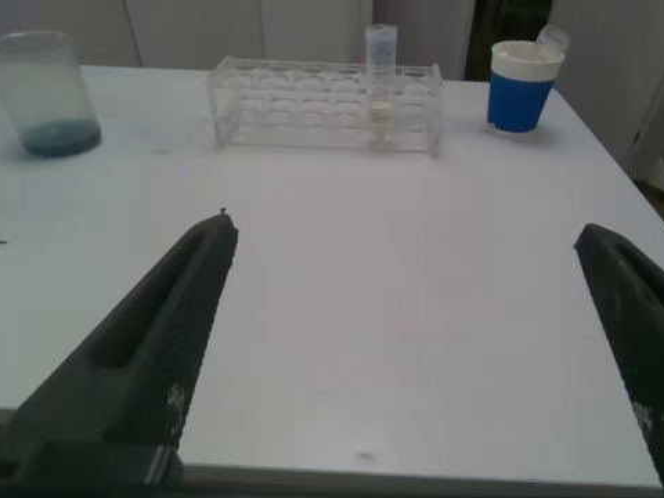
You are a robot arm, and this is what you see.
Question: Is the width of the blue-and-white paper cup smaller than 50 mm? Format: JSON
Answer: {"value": false}

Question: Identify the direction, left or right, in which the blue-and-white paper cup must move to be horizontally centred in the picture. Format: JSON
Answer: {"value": "left"}

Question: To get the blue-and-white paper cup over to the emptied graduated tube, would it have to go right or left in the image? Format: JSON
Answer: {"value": "left"}

